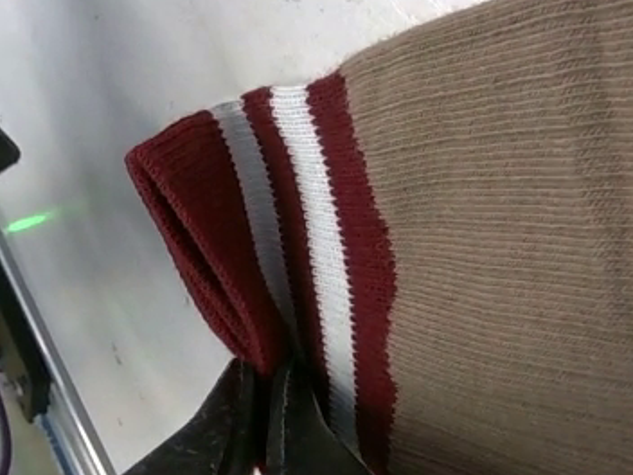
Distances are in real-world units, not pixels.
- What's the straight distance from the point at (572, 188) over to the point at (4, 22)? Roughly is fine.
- 24 cm
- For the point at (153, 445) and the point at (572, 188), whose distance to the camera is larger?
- The point at (153, 445)
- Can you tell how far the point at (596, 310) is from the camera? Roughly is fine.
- 9 cm
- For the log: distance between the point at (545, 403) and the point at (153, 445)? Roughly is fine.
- 20 cm
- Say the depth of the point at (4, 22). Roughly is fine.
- 26 cm
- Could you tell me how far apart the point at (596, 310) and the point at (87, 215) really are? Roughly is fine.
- 20 cm
